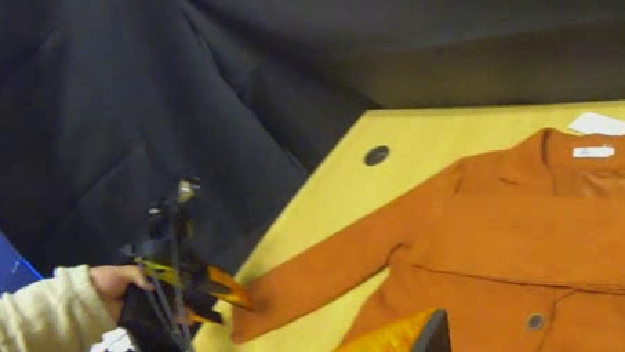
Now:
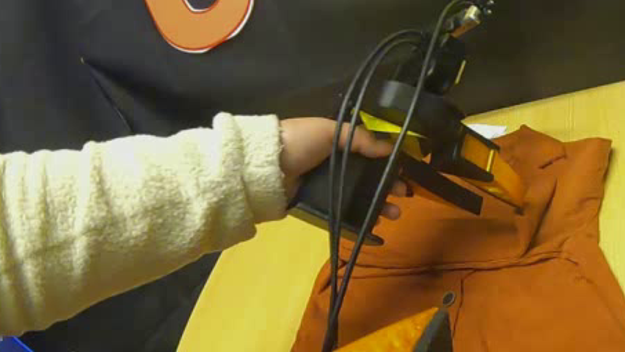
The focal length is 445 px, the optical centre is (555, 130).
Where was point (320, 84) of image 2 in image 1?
[431, 43]
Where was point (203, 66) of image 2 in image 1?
[301, 6]
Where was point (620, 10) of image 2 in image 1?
out of view
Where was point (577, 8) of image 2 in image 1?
out of view
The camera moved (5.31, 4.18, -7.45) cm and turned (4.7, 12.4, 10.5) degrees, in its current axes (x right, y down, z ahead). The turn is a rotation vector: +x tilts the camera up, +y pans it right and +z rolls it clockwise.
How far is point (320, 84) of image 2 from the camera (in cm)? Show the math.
Match in image 1: (431, 43)
Lens distortion: too large to triangulate
Estimated depth ≈ 66.6 cm
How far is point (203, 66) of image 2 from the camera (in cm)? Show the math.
Match in image 1: (301, 6)
Lens distortion: too large to triangulate
Estimated depth ≈ 60.7 cm
